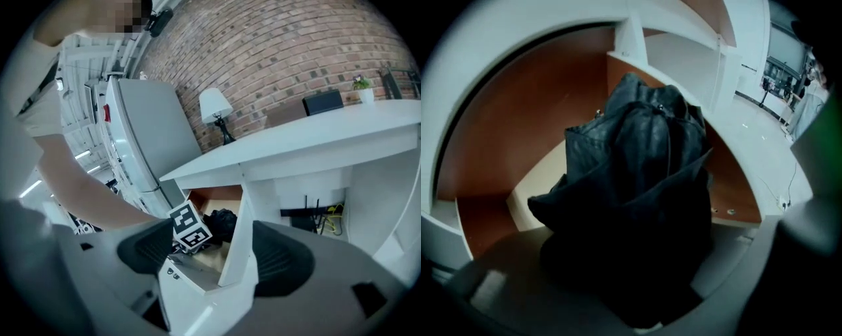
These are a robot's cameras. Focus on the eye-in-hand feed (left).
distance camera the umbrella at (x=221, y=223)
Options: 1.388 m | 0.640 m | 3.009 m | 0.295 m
0.295 m
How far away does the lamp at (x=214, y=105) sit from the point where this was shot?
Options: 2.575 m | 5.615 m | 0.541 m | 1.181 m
0.541 m
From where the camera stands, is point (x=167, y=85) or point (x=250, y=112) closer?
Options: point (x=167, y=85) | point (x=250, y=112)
point (x=250, y=112)
